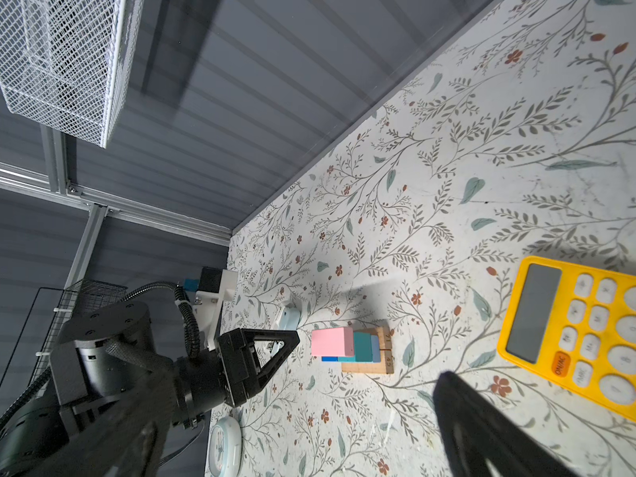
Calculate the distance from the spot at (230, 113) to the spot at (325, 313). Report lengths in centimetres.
About 38.8 cm
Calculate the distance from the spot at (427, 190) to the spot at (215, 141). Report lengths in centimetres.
About 44.2 cm
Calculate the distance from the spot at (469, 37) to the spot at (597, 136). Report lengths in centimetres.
About 20.2 cm
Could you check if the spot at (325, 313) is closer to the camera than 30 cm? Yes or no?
No
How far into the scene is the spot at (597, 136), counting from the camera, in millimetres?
About 235 mm
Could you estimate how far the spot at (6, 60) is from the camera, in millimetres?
About 268 mm
